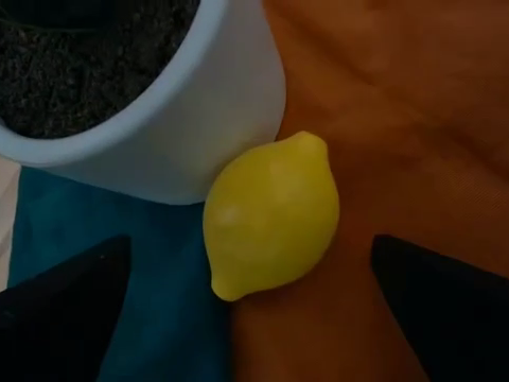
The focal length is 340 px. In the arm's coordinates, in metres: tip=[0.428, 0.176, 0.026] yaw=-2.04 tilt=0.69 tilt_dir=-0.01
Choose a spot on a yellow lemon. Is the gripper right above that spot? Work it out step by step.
Yellow lemon: at (271, 215)
Going straight down, the gripper lands at: (253, 254)
Error right in the picture ≈ 0.008 m
Error up in the picture ≈ 0.011 m
Picture right, in the arm's axes = (cos(yaw), sin(yaw)) = (cos(-2.04), sin(-2.04)) = (-0.452, -0.892)
Picture up, in the arm's axes = (-sin(yaw), cos(yaw)) = (0.892, -0.452)
Move = error right × picture right + error up × picture up = 0.008 × (-0.452, -0.892) + 0.011 × (0.892, -0.452) = (0.006, -0.012) m
New position = tip + move = (0.428, 0.176) + (0.006, -0.012) = (0.434, 0.164) m
Length of the move = √(0.006² + (-0.012)²) = 0.013 m
Lined up (within 0.02 m)? 0.013 < 0.02, so yes
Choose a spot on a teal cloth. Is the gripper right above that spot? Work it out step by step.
Teal cloth: at (167, 277)
Going straight down, the gripper lands at: (253, 254)
Error right in the picture ≈ -0.043 m
Error up in the picture ≈ -0.006 m
Picture right, in the arm's axes = (cos(yaw), sin(yaw)) = (cos(-2.04), sin(-2.04)) = (-0.452, -0.892)
Picture up, in the arm's axes = (-sin(yaw), cos(yaw)) = (0.892, -0.452)
Move = error right × picture right + error up × picture up = -0.043 × (-0.452, -0.892) + (-0.006) × (0.892, -0.452) = (0.014, 0.041) m
New position = tip + move = (0.428, 0.176) + (0.014, 0.041) = (0.442, 0.217) m
Length of the move = √(0.014² + 0.041²) = 0.043 m
Lined up (within 0.02 m)? 0.043 ≥ 0.02, so no
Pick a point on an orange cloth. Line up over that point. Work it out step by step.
Orange cloth: at (411, 126)
Going straight down, the gripper lands at: (253, 254)
Error right in the picture ≈ 0.053 m
Error up in the picture ≈ 0.042 m
Picture right, in the arm's axes = (cos(yaw), sin(yaw)) = (cos(-2.04), sin(-2.04)) = (-0.452, -0.892)
Picture up, in the arm's axes = (-sin(yaw), cos(yaw)) = (0.892, -0.452)
Move = error right × picture right + error up × picture up = 0.053 × (-0.452, -0.892) + 0.042 × (0.892, -0.452) = (0.014, -0.066) m
New position = tip + move = (0.428, 0.176) + (0.014, -0.066) = (0.442, 0.110) m
Length of the move = √(0.014² + (-0.066)²) = 0.067 m
Lined up already (within 0.02 m)? 0.067 ≥ 0.02, so no
